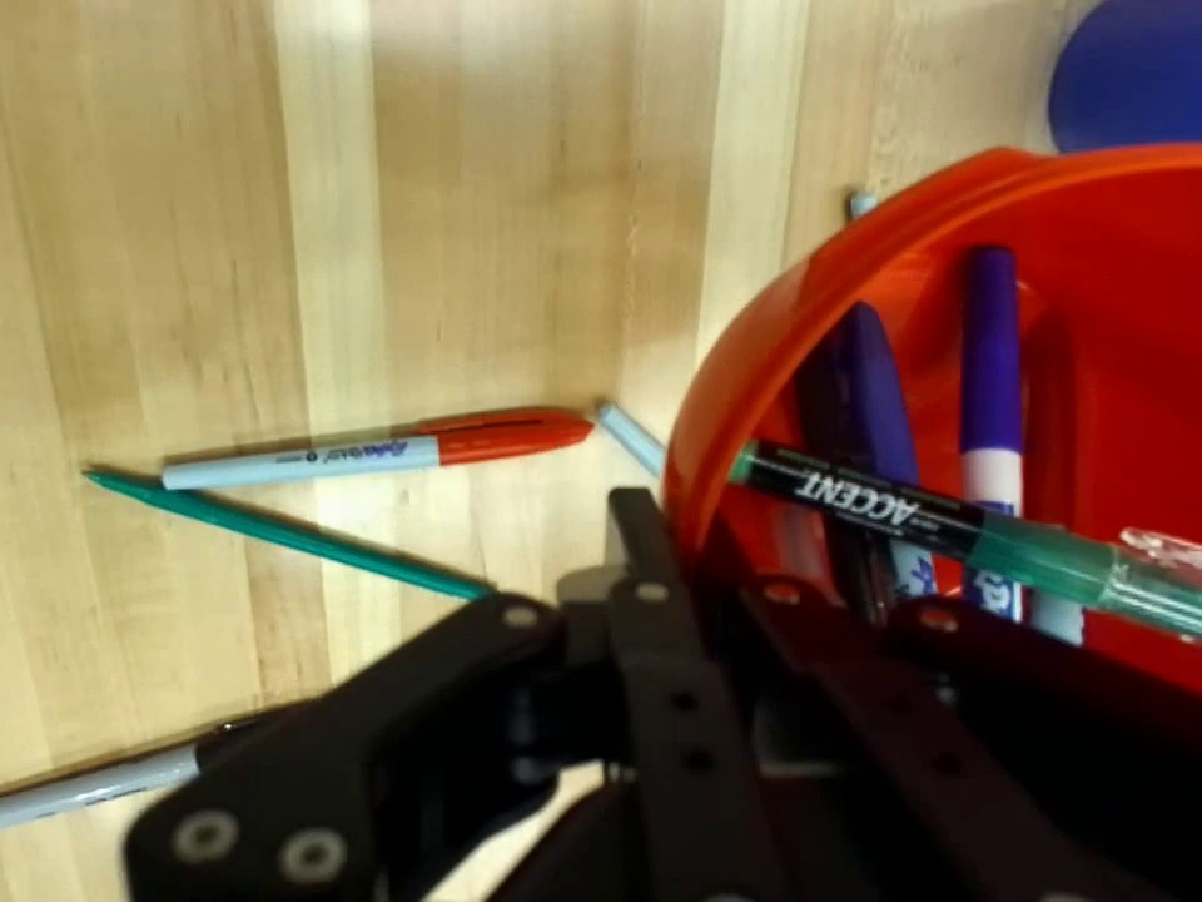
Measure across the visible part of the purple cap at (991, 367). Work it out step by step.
Actual size ≈ 4.2 cm
Opposite edges: (991, 247), (991, 447)
Size in the image = 447 - 247 = 200 px
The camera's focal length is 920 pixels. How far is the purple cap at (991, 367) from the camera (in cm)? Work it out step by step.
Depth = focal length · actual size / size in the image = 920 · 4.2 / 200 = 19.3 cm
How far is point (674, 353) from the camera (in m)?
0.319
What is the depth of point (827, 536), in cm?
17.9
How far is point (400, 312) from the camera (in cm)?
29.9
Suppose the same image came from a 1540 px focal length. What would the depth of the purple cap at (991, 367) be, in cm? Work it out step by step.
Depth = focal length · actual size / size in the image = 1540 · 4.2 / 200 = 32.3 cm
